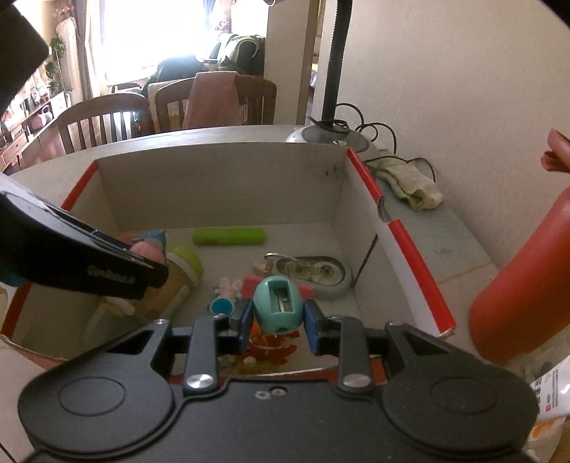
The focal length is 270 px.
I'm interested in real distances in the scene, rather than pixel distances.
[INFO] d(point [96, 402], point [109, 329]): 195 millimetres.
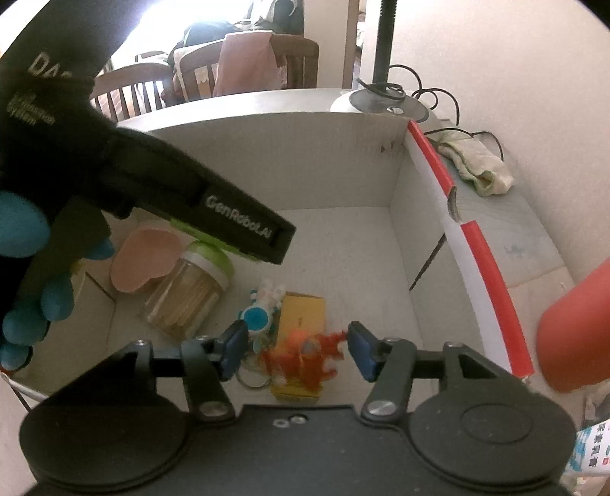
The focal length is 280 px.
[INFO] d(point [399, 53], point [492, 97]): 364 millimetres.
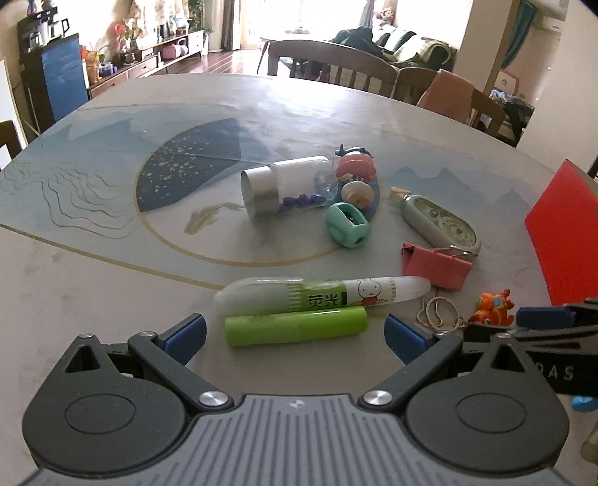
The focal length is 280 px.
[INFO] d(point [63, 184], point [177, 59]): 3614 millimetres.
